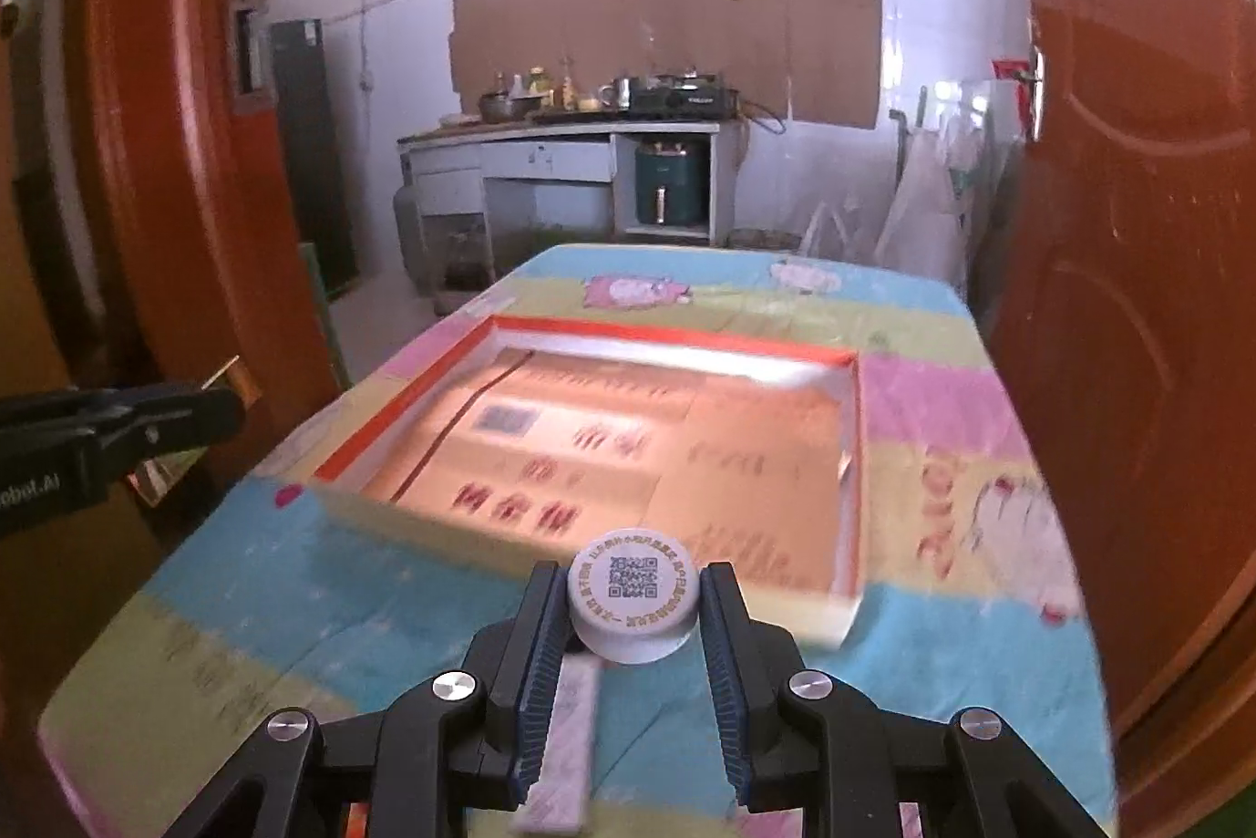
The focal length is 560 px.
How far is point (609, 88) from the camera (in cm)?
190.7
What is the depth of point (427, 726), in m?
0.069
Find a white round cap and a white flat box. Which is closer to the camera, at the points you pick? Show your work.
White round cap: pixel (635, 606), depth ≈ 11.4 cm
White flat box: pixel (561, 756), depth ≈ 18.4 cm
Depths: 11.4 < 18.4
Closer to the camera: white round cap
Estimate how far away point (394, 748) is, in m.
0.063
